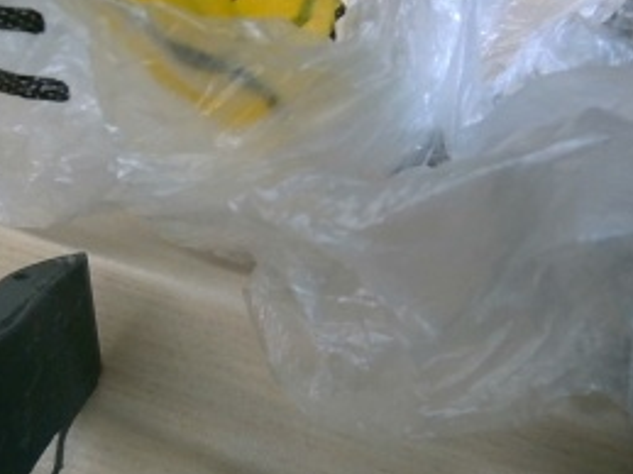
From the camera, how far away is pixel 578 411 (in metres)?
0.093

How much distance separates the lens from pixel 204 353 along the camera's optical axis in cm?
9.8

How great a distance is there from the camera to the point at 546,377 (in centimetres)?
7.1

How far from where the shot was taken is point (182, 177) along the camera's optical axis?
0.076 meters

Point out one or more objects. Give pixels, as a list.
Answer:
- bag (470, 226)

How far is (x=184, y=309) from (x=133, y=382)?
0.053 ft

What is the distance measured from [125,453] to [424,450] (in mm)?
51

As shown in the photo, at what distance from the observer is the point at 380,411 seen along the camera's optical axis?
0.258 feet

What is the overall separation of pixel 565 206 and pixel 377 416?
0.042 metres

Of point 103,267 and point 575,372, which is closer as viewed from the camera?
point 575,372

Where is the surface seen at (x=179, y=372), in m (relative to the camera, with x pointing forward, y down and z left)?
(0.096, 0.025, 0.025)

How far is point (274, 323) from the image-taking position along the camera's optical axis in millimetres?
80

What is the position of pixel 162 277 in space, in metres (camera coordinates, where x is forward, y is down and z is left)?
(0.104, 0.008, 0.030)

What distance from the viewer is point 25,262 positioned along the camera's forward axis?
0.102 meters

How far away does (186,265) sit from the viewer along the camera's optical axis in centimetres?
10.6

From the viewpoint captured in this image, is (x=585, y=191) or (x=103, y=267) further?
(x=103, y=267)

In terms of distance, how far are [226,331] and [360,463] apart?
34mm
